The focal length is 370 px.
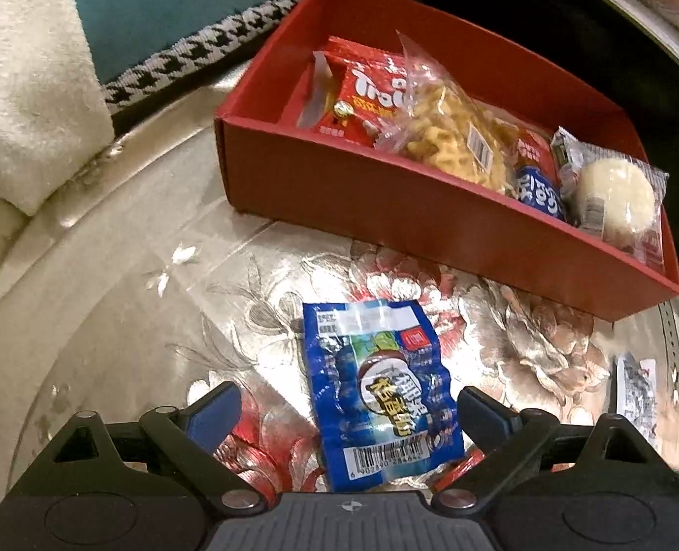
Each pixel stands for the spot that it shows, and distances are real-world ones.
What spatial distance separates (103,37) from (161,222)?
0.395ft

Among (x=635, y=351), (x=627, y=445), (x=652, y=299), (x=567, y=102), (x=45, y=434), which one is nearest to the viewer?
(x=627, y=445)

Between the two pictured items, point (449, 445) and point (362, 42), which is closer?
point (449, 445)

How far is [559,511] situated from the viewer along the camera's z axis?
1.84 inches

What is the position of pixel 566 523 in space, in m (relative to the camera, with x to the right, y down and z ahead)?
(0.039, 0.042, 0.043)

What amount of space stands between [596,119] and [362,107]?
0.779 ft

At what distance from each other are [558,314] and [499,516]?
0.21 metres

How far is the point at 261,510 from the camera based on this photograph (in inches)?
2.22

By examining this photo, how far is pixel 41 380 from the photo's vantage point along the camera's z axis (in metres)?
0.16

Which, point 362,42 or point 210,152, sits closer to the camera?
point 210,152

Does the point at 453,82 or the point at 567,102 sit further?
the point at 567,102

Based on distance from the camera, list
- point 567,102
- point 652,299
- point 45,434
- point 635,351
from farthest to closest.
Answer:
point 567,102 > point 635,351 > point 652,299 > point 45,434

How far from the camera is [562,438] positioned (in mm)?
76

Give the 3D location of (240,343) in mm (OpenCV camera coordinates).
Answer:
(-50, 34, 178)

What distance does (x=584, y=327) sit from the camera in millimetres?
216

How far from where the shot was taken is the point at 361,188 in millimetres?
164

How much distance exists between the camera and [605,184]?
0.624 ft

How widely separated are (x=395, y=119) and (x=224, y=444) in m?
0.18

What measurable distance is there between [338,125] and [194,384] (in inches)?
6.07

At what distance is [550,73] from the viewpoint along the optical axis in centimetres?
23.8

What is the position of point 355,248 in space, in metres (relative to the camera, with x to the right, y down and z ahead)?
(0.009, -0.015, 0.207)

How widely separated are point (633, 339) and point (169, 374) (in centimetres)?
32.8

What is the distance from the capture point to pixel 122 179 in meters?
0.21
